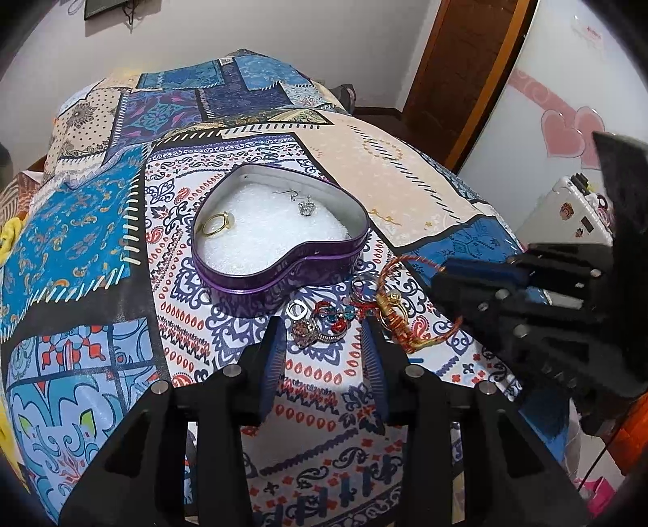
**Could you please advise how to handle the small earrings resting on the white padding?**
Grip them gently and lift slowly so the thin metal doesn't bend.

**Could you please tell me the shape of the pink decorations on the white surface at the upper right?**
They are heart-shaped.

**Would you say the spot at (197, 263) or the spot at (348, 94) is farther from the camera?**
the spot at (348, 94)

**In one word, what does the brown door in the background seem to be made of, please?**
Wood

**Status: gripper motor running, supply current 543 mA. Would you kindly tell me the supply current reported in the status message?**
543 mA

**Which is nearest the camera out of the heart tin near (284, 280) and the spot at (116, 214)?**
the heart tin near (284, 280)

